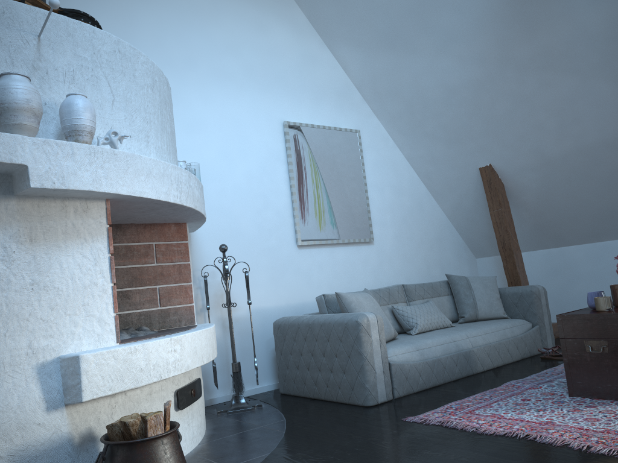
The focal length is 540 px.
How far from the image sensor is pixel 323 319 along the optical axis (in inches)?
153

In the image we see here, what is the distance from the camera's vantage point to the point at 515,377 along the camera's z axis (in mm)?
3935

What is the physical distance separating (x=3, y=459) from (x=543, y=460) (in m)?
2.18

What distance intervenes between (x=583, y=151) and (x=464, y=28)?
1546 millimetres

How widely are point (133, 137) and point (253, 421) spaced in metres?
1.96

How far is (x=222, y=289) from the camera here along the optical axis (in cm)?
443

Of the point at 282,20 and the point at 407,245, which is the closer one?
the point at 282,20

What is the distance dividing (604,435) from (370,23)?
159 inches

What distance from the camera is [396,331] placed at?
422 cm

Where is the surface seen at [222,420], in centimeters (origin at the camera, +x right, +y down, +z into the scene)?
(-59, 129, 366)

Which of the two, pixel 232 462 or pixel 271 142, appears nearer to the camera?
pixel 232 462

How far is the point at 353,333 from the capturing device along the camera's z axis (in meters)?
3.60

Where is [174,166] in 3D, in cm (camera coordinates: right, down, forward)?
(-76, -37, 301)

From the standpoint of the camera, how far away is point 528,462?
2234mm

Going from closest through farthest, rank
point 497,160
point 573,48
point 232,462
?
point 232,462
point 573,48
point 497,160

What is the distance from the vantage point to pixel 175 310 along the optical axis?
3.58m

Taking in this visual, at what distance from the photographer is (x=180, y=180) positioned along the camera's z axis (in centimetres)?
306

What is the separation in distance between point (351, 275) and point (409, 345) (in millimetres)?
1442

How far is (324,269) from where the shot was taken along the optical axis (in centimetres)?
511

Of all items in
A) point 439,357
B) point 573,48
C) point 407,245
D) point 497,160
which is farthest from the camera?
point 407,245

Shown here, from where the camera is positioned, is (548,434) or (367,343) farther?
(367,343)

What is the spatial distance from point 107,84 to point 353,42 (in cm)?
317

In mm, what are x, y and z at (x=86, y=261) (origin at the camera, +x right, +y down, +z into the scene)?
(-1048, 141, 2521)
